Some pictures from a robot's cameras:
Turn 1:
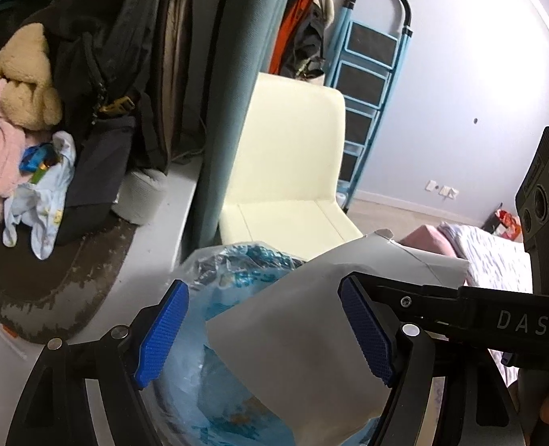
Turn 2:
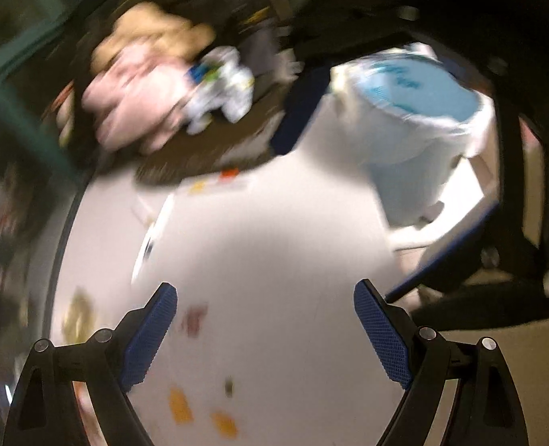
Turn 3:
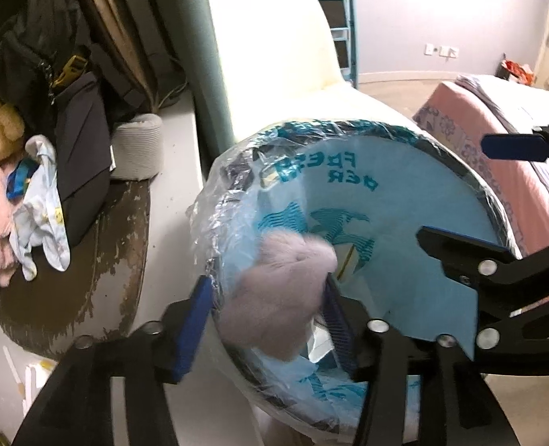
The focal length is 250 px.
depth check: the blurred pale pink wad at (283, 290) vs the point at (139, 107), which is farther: The point at (139, 107)
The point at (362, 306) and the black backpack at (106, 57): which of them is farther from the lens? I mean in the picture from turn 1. The black backpack at (106, 57)
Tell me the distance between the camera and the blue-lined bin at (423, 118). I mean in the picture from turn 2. 273 mm
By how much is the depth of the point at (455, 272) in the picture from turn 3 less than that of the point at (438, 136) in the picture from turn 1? 1362 mm
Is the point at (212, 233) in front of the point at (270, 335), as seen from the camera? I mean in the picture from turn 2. No
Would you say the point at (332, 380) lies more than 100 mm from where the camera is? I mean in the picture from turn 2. Yes
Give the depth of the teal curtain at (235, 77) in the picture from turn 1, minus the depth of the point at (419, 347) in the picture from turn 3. 289 mm
